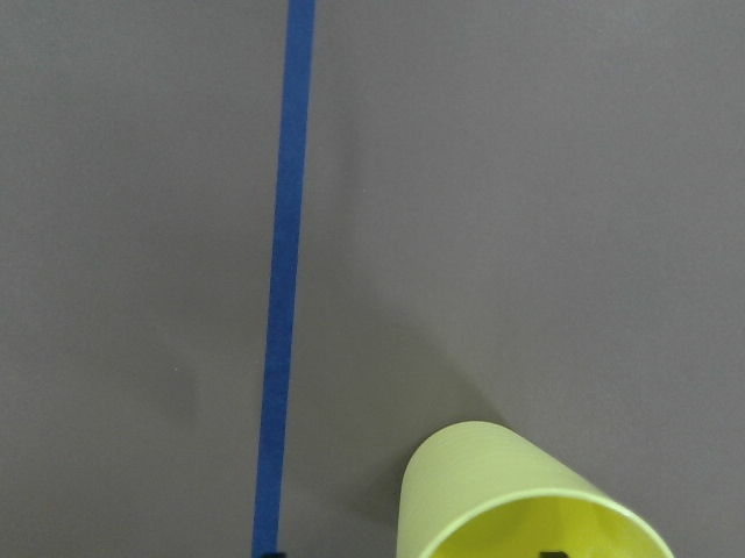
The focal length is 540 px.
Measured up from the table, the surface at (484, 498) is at 0.073 m.
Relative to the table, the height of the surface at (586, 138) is 0.000 m.
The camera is 0.209 m above the table.
